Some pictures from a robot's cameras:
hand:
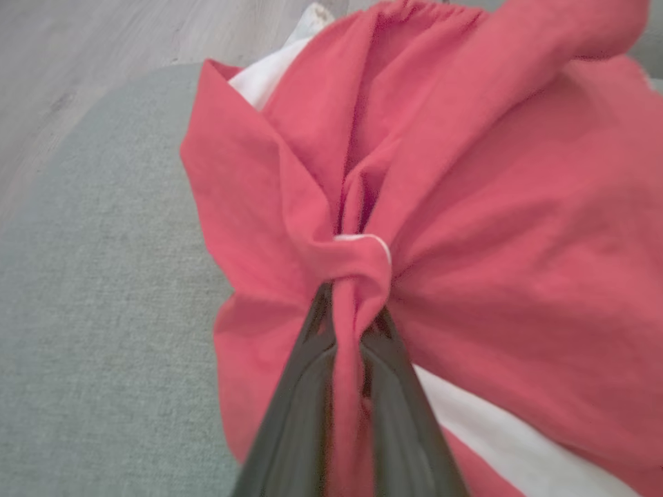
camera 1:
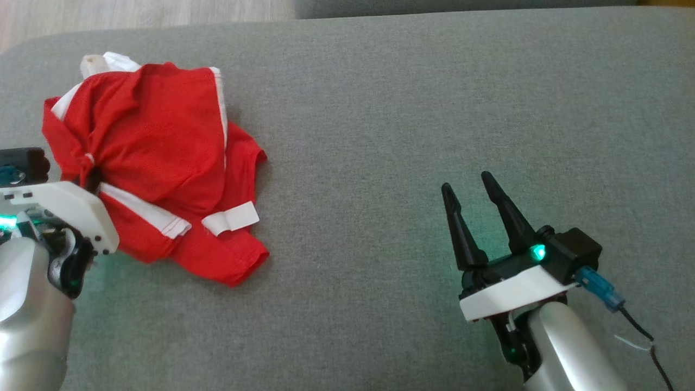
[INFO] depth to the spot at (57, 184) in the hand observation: 0.193 m
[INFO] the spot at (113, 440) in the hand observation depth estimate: 0.132 m
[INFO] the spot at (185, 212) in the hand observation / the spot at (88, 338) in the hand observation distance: 0.073 m
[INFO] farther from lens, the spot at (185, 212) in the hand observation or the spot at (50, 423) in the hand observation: The spot at (185, 212) in the hand observation
